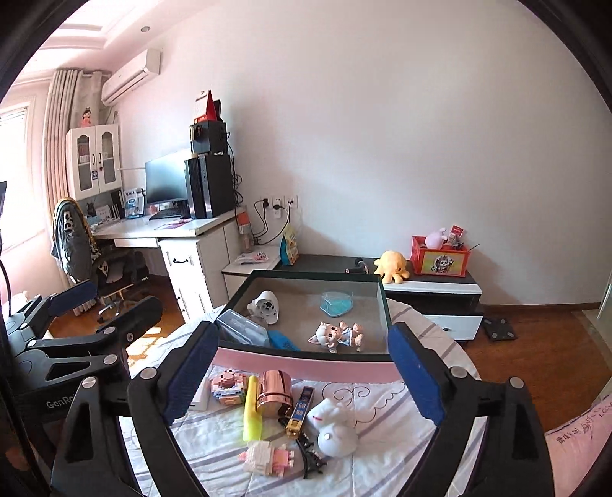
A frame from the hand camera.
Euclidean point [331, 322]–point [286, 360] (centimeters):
14.9
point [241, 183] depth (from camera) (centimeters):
150.1
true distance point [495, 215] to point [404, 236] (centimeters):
68.3
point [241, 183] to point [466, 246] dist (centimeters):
156.3
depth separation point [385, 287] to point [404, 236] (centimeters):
23.2
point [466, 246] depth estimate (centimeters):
126.6
